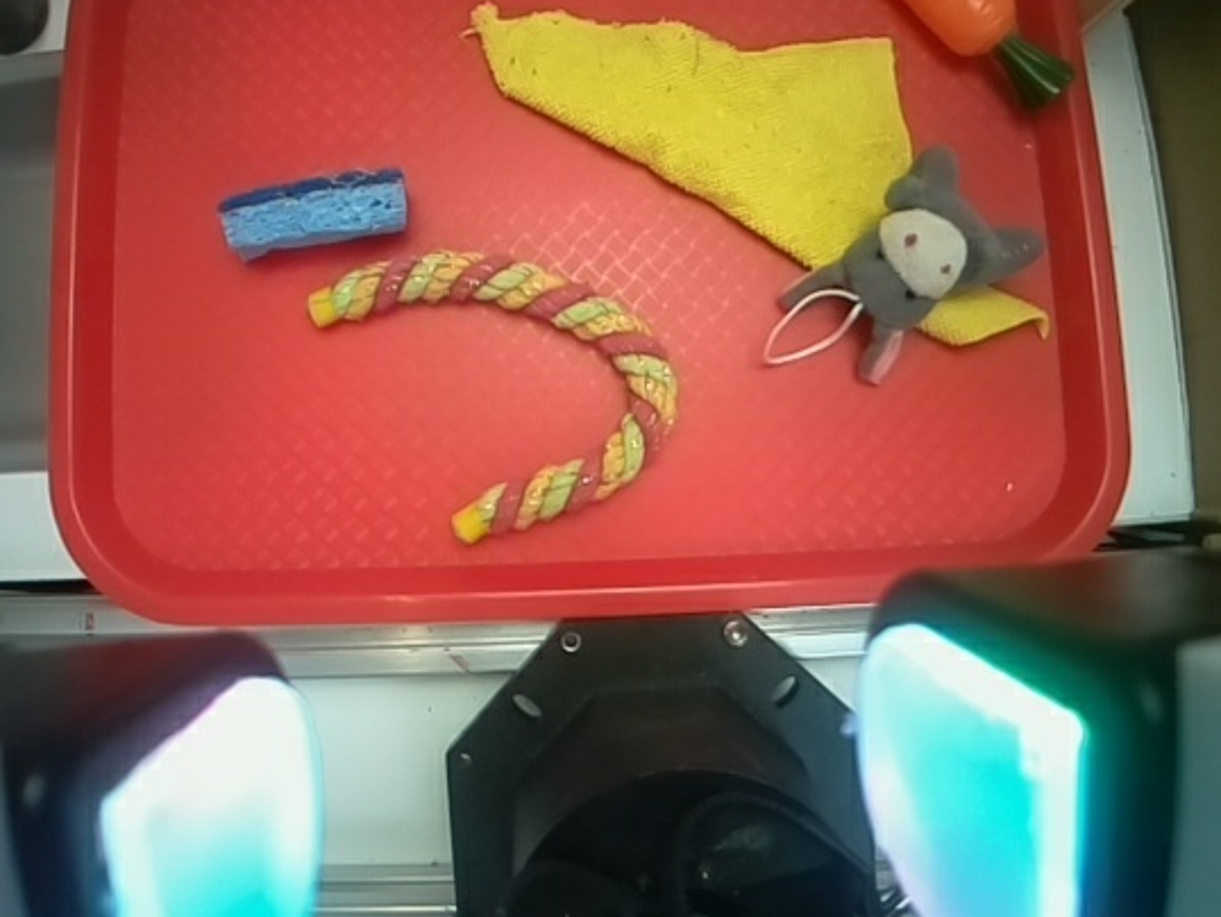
[request] From the camera's view, which side of the gray animal at <922, 264> should I push, right or left, to slide it away from the blue sponge at <314, 212>?
[reply] left
[request] Of the left or right border of the picture, which does the red tray at <132, 316> sit nearer to?
[reply] left
[request] From the camera's view, the blue sponge at <314, 212> is not on which side of the gray animal at <922, 264>: left or right?
[reply] right
